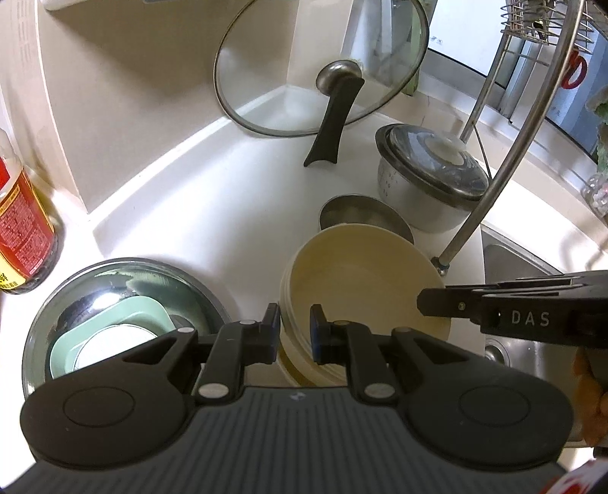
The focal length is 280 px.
Which one is less deep in the scene, the spot at pixel [345, 112] or the spot at pixel [280, 53]?
The spot at pixel [345, 112]
Which one is less deep in the scene, the spot at pixel [227, 358] or the spot at pixel [367, 87]?
The spot at pixel [227, 358]
Which one is less deep in the scene, the spot at pixel [113, 99] or the spot at pixel [163, 222]?
The spot at pixel [113, 99]
Camera-to-spot at pixel [515, 362] range?
485 millimetres
How much distance lies between the spot at pixel [280, 53] and the spot at pixel [227, 358], point to point?
547 millimetres
I need the actual distance from the spot at pixel [163, 222] to the spot at pixel [345, 112], not the on-screen one.
288 millimetres
